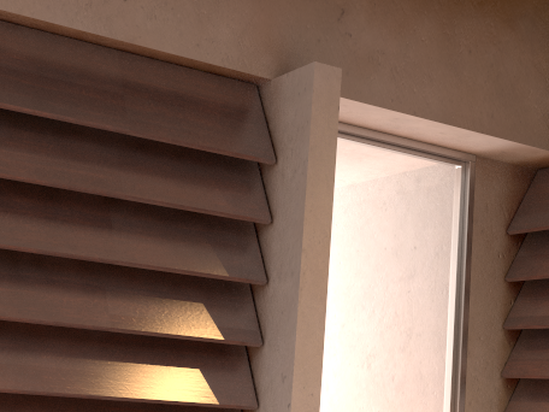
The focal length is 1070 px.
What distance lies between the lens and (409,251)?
4.03m

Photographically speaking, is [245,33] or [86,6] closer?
[86,6]

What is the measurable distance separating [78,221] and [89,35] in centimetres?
56

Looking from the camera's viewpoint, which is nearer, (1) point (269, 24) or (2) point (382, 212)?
(1) point (269, 24)

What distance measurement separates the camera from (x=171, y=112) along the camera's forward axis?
322cm

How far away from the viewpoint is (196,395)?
10.2 ft

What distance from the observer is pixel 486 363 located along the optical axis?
4132 millimetres

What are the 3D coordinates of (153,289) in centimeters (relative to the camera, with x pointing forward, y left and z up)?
(314, 36, -25)

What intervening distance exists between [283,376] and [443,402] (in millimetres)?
1134

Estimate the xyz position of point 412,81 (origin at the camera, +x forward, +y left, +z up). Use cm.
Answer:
(377, -48, 44)

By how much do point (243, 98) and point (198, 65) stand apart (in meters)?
0.19

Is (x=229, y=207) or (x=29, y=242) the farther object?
(x=229, y=207)

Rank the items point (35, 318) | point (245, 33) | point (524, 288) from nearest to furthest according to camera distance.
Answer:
point (35, 318) → point (245, 33) → point (524, 288)

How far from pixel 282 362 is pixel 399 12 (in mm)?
1369

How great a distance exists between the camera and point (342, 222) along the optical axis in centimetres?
389

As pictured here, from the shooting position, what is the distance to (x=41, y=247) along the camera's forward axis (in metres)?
2.90

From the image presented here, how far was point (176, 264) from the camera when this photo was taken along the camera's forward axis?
3.12m

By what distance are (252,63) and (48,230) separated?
0.90m

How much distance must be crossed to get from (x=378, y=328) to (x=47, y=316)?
56.6 inches

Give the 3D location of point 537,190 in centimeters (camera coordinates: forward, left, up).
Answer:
(429, -106, 6)

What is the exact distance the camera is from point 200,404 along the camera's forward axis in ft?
10.2

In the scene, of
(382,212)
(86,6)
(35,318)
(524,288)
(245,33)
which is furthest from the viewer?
(524,288)

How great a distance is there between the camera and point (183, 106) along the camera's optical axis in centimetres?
327
